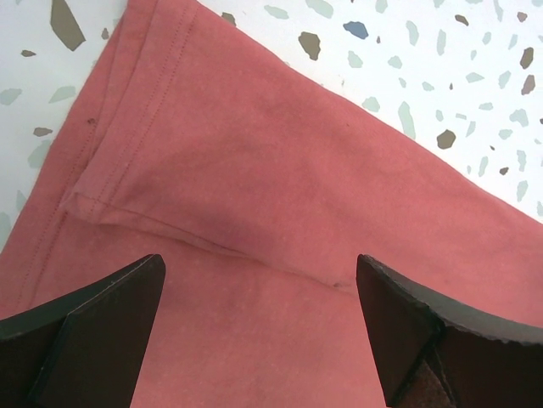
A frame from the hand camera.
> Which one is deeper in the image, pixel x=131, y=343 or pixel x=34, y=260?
pixel x=34, y=260
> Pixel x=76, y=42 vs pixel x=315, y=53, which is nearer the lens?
pixel x=76, y=42
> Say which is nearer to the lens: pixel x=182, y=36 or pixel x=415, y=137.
pixel x=182, y=36
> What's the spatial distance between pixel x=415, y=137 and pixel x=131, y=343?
23.2 cm
